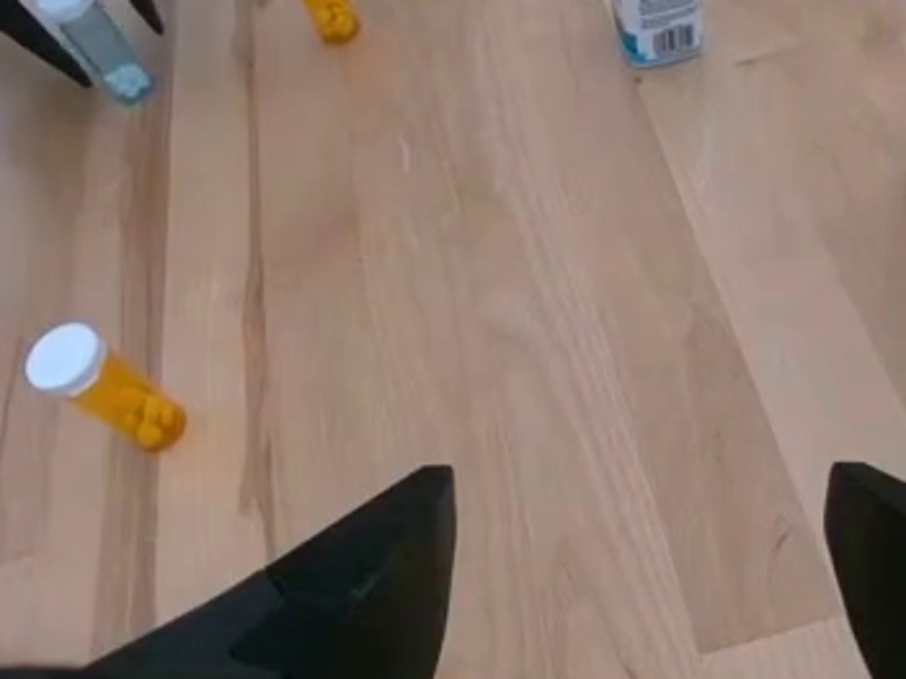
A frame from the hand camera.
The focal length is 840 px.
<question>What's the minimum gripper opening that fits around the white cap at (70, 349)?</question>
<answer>roughly 2.5 cm</answer>
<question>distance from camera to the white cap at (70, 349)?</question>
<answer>roughly 29.2 cm</answer>
